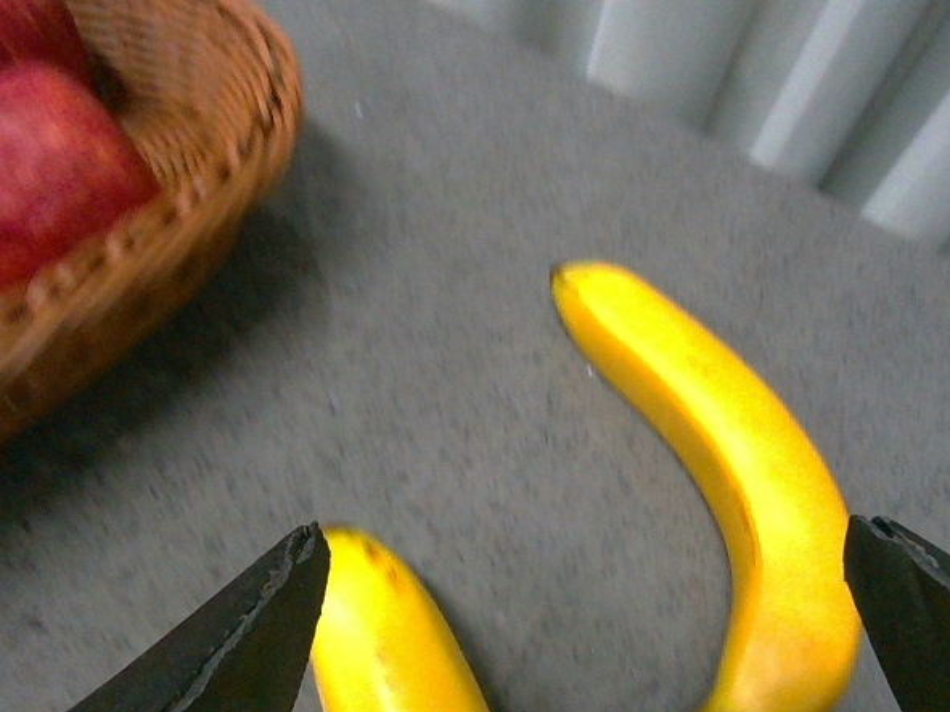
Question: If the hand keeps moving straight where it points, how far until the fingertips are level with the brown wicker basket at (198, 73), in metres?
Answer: Around 0.260 m to go.

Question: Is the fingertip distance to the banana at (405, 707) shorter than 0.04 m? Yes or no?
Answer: No.

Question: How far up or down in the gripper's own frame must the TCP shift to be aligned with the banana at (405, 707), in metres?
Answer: It's 0.070 m down.

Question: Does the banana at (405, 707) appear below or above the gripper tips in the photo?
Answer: The banana at (405, 707) appears below the gripper tips in the photo.

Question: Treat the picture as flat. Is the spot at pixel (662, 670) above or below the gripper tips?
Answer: The spot at pixel (662, 670) appears below the gripper tips in the picture.

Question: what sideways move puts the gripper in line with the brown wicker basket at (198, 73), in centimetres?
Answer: Something like 15.9 cm to the left.

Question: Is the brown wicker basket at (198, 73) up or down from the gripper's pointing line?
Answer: You'd move up.

